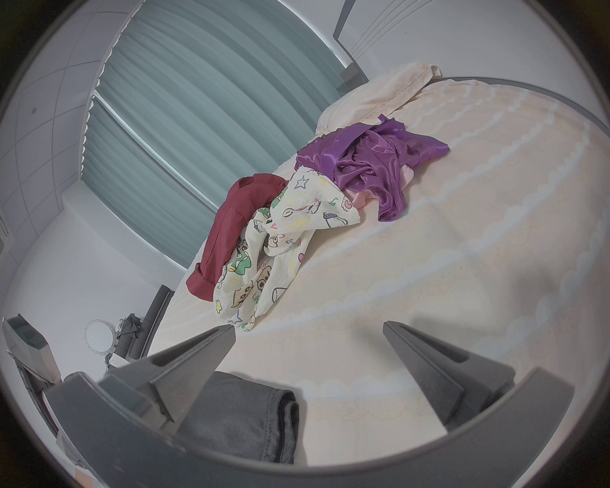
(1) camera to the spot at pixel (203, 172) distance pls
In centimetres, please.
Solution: around 140.1 centimetres
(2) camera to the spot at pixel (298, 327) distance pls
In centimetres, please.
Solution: around 17.4 centimetres
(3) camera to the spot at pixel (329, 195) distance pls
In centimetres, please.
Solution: around 23.2 centimetres
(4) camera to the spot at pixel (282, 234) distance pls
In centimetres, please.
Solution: around 21.7 centimetres
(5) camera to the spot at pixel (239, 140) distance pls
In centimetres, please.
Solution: around 122.9 centimetres
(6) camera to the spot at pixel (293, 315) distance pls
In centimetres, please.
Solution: around 19.1 centimetres
